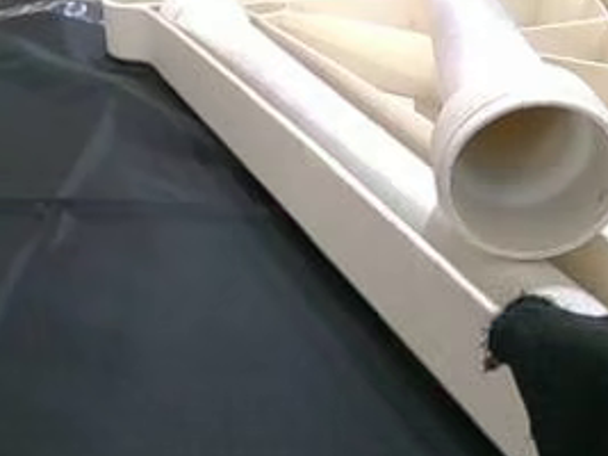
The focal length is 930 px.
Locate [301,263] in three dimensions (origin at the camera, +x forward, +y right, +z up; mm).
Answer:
(337, -1, -13)

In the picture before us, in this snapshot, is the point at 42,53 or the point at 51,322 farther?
the point at 42,53

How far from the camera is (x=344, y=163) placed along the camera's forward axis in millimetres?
344

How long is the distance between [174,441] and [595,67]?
0.288m

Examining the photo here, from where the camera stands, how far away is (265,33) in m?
0.506

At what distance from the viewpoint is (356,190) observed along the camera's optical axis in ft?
1.028

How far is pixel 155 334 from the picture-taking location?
11.43 inches

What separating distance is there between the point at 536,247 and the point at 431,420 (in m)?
0.053

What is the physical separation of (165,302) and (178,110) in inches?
7.69

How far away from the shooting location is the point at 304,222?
35.4 centimetres

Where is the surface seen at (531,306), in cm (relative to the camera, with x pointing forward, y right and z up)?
(10.6, 2.4, -0.9)

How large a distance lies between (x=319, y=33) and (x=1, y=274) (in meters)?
0.250

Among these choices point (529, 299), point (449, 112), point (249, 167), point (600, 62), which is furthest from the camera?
point (600, 62)

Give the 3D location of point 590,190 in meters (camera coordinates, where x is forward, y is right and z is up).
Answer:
(0.243, 0.070, 0.009)

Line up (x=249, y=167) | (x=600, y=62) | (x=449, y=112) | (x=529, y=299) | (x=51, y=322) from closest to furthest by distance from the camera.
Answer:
(x=529, y=299), (x=449, y=112), (x=51, y=322), (x=249, y=167), (x=600, y=62)

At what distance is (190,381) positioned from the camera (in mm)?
268

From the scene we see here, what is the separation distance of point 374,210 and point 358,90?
14.5cm

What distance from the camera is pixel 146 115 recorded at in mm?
479

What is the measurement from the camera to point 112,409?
0.836 feet

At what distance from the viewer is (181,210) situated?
37.3 centimetres

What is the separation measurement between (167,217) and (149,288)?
5.8 cm

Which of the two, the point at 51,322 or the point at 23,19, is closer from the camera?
the point at 51,322
